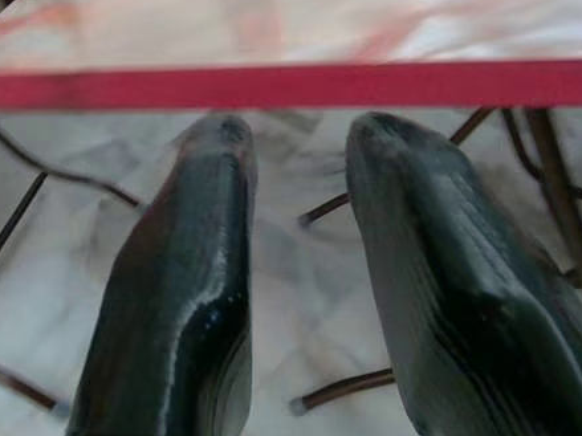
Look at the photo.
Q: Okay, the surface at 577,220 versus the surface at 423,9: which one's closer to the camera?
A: Looking at the surface at 577,220 and the surface at 423,9, what sits nearer the lens is the surface at 423,9.
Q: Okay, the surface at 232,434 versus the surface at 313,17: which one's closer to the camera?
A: Depth-wise, of the surface at 232,434 and the surface at 313,17, the nearer is the surface at 232,434.
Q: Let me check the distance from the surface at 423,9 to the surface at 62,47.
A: Between the surface at 423,9 and the surface at 62,47, the distance is 0.15 metres.
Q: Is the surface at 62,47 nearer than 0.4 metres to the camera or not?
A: Yes.
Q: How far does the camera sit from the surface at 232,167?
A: Seen from the camera, the surface at 232,167 lies at a depth of 0.07 metres.
